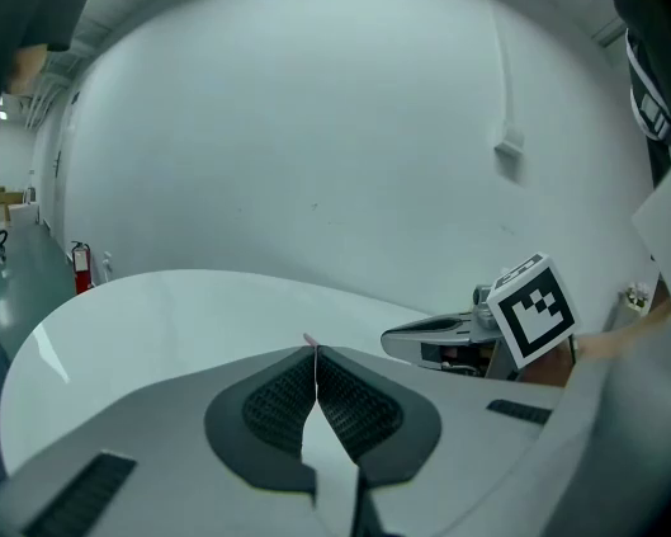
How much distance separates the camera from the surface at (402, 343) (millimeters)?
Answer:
205 millimeters
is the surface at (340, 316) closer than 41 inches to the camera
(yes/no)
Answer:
Yes
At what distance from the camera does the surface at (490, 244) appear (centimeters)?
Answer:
51.3 centimeters
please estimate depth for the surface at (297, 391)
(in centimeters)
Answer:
8.3 centimeters
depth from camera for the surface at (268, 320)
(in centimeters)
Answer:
32.9 centimeters
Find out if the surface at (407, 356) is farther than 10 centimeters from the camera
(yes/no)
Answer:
Yes
